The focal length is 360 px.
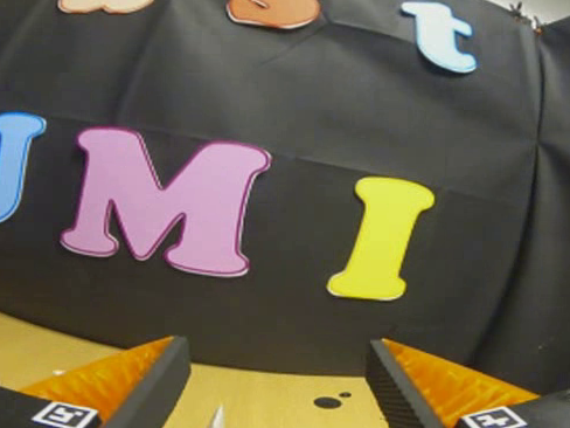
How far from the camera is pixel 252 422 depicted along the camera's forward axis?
0.55m

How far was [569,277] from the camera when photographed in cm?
62.7

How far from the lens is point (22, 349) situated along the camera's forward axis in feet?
1.85

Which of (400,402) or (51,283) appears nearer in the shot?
(400,402)

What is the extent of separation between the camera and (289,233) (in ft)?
2.15

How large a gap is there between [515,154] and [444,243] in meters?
0.32

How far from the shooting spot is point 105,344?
67.3 centimetres

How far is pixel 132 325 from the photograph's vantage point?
65.3 cm

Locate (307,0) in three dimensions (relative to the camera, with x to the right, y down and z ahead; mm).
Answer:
(52, -525, 626)

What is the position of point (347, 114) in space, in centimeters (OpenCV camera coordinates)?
(12.0, -21.7, 64.7)

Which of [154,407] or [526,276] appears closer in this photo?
[154,407]

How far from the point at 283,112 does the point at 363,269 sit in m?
0.37

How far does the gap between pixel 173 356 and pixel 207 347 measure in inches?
24.45

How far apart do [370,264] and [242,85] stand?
1.513 ft

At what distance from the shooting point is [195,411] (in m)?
0.55

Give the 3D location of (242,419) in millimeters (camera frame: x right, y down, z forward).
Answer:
(-78, 435, 551)

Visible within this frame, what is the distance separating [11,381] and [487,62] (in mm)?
1320

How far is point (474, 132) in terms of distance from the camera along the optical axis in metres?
0.68

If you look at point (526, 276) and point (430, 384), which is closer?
point (430, 384)

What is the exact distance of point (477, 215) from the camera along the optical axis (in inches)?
27.27

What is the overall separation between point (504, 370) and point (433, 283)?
354mm
